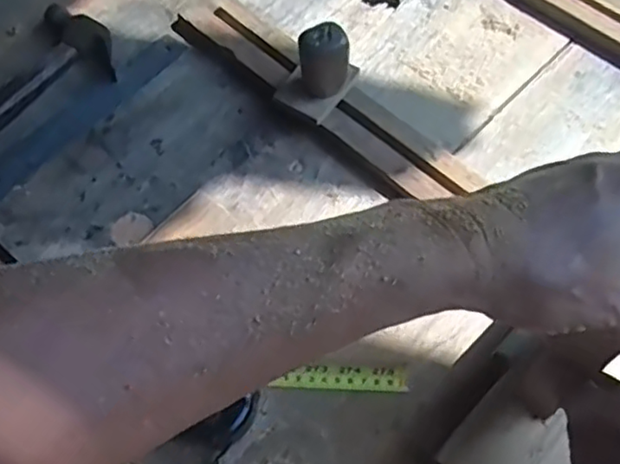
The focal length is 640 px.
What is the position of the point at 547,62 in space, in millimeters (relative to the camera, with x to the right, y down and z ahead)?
(238, -169, 638)

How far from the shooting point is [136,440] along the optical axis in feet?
0.70

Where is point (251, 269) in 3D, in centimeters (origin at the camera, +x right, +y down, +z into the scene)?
(-2.0, 1.3, 21.7)

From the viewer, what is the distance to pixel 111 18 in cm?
67.3

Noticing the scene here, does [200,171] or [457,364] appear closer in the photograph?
[457,364]

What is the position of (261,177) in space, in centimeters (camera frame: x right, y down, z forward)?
(-4.5, -5.0, 58.2)

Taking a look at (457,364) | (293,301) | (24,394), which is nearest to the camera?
(24,394)

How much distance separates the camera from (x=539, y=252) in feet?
0.78

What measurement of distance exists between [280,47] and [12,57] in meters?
0.27

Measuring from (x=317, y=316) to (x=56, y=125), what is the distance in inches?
18.95

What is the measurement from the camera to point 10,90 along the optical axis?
0.61 m

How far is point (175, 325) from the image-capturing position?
0.20 m

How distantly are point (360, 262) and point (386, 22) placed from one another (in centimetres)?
50.3

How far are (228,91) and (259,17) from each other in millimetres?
96

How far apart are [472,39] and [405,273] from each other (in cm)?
49.7

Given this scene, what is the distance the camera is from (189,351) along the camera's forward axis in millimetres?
203

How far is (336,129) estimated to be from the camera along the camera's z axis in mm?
585

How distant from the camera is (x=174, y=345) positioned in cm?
20.0

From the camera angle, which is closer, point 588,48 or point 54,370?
point 54,370

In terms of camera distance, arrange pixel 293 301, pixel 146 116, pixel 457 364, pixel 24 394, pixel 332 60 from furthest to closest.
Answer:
pixel 146 116
pixel 332 60
pixel 457 364
pixel 293 301
pixel 24 394

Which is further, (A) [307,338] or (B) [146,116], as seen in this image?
(B) [146,116]

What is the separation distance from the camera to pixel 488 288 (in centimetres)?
24.2

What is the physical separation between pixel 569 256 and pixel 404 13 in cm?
49.5
